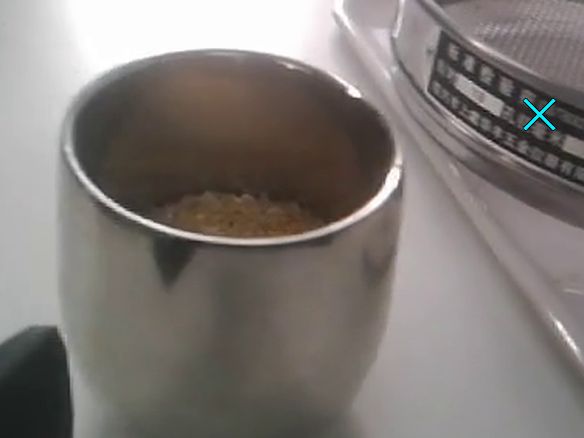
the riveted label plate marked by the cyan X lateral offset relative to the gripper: right by 6.2 cm
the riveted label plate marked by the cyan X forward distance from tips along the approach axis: 13.4 cm
